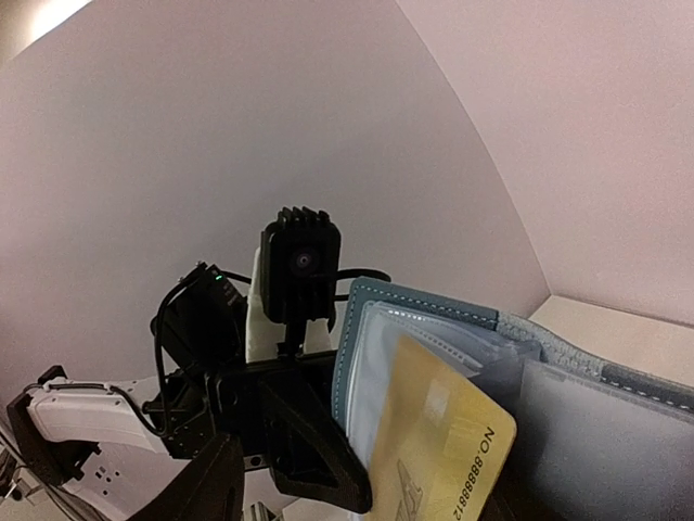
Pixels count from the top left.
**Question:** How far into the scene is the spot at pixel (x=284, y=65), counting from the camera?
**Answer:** 55.8 centimeters.

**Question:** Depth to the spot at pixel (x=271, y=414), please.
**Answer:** 16.5 centimeters.

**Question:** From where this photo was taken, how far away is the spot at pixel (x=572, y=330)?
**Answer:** 59.1 centimeters.

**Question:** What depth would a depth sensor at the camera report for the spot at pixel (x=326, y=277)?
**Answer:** 18.4 centimeters.

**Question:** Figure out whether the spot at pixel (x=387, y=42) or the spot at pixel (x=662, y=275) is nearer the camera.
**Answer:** The spot at pixel (x=662, y=275).

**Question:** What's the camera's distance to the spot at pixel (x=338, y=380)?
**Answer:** 13.9 centimeters.

